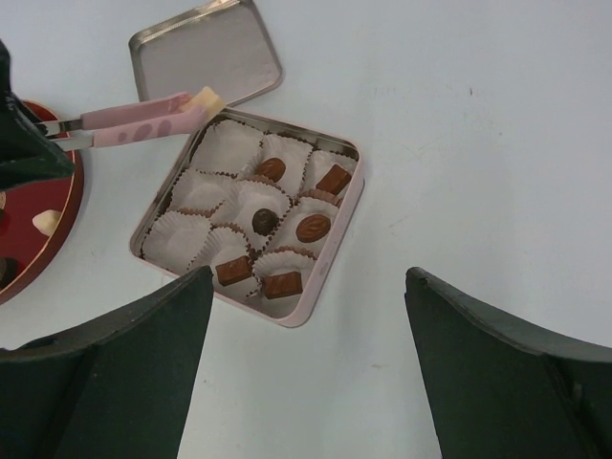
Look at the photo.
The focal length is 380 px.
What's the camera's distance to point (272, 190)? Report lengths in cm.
38.1

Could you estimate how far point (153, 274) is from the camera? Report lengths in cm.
39.9

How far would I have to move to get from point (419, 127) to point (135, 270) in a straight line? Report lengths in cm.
34.6

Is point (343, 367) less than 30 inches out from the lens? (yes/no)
yes

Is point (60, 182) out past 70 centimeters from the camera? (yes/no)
no

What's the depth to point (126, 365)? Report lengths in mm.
82

